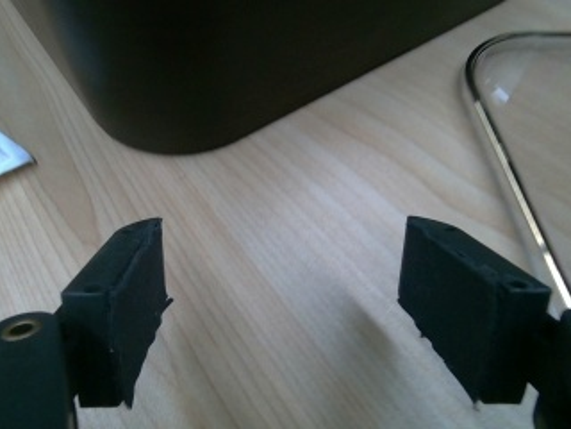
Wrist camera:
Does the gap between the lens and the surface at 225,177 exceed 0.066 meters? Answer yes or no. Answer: Yes.
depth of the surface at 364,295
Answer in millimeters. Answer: The range from the camera to the surface at 364,295 is 121 millimeters.
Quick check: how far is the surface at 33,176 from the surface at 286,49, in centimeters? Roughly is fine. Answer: Straight-line distance, the surface at 33,176 to the surface at 286,49: 10 centimeters.
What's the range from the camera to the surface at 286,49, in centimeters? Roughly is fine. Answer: From where the picture was taken, the surface at 286,49 is about 13 centimeters away.
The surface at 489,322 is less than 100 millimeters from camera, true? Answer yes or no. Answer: Yes.
